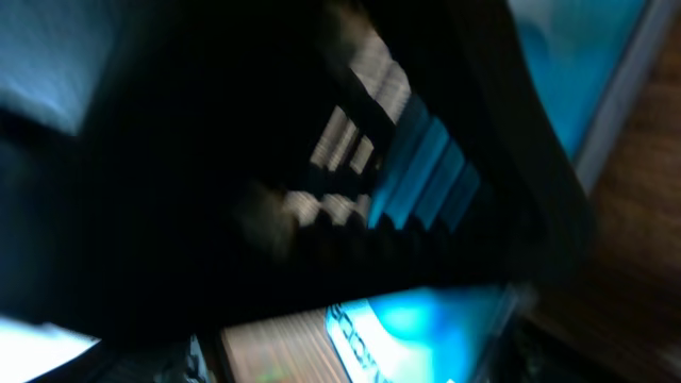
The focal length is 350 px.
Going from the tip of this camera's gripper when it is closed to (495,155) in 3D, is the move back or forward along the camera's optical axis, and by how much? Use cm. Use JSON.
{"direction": "back", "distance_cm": 4.0}

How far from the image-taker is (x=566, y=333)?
0.305 ft

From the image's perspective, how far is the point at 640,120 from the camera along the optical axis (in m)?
0.079

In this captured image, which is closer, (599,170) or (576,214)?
(576,214)

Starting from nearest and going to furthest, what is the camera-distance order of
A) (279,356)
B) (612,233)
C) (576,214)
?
(576,214) < (612,233) < (279,356)

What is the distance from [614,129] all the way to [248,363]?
1.145 feet

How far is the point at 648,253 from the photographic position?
0.256ft

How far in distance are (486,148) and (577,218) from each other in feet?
0.081

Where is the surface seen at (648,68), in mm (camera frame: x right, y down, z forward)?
(71, -28, 78)

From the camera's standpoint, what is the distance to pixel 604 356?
0.281ft

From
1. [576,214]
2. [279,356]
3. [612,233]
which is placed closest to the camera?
[576,214]

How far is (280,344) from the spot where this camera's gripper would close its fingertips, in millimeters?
196

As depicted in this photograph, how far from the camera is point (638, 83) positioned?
3.12 inches

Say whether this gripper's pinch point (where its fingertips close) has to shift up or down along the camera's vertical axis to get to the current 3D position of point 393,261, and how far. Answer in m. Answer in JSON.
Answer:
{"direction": "up", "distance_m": 0.023}

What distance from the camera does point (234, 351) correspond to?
0.377m

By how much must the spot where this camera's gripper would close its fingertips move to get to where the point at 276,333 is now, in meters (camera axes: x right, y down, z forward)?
(-0.048, 0.078, 0.178)

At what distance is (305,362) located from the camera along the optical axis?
0.747 ft

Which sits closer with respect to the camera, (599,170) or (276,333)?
(599,170)

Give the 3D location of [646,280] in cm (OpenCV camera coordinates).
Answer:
(7.1, 2.1, 7.8)

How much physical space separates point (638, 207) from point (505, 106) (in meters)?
0.057

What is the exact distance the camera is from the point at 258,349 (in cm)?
31.1

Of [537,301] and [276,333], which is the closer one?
[537,301]

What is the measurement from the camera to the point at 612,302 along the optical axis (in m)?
0.084

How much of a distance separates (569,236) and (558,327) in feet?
0.150

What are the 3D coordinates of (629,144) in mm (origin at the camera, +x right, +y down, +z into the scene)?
(69, -11, 81)
